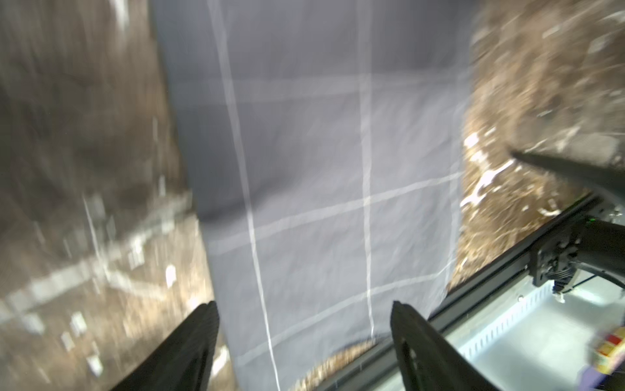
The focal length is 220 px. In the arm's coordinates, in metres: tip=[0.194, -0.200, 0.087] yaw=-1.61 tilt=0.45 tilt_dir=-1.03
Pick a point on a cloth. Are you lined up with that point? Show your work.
Cloth: pixel (320, 93)
Where the gripper would land: (271, 241)
Gap right in the picture ≈ 0.036 m
Gap up in the picture ≈ 0.097 m
Picture right, in the arm's axes = (cos(yaw), sin(yaw)) = (cos(-1.61), sin(-1.61)) = (-0.039, -0.999)
Picture up, in the arm's axes = (-sin(yaw), cos(yaw)) = (0.999, -0.039)
Move = gap right × picture right + gap up × picture up = 0.036 × (-0.039, -0.999) + 0.097 × (0.999, -0.039) = (0.095, -0.040) m
New position = tip + move = (0.194, -0.200) + (0.095, -0.040) = (0.289, -0.240) m
Length of the move = √(0.095² + (-0.040)²) = 0.103 m
Lined up (within 0.02 m)? 0.103 ≥ 0.02, so no
